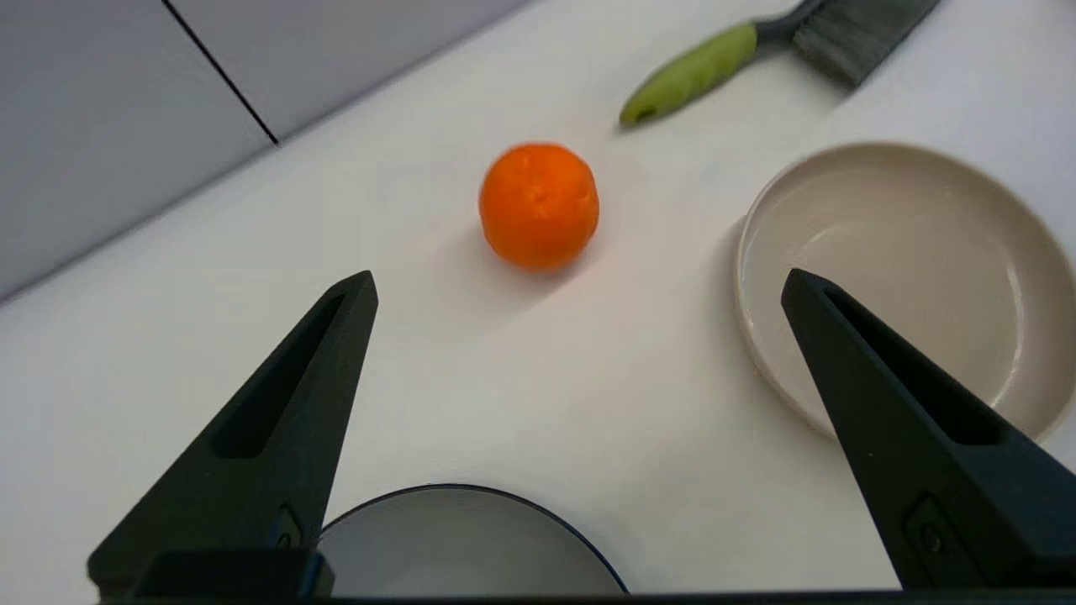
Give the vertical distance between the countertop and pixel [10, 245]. 1.4 inches.
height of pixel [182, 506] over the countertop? 10.7 inches.
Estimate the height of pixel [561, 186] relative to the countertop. 2.9 inches.
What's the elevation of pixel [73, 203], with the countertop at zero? 1.7 inches.
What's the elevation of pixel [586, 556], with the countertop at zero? 0.8 inches.
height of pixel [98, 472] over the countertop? 0.0 inches.
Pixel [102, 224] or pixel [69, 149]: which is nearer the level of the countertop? Pixel [102, 224].
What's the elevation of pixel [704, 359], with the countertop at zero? 0.0 inches.
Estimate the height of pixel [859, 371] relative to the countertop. 9.8 inches.
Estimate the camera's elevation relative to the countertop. 13.4 inches.
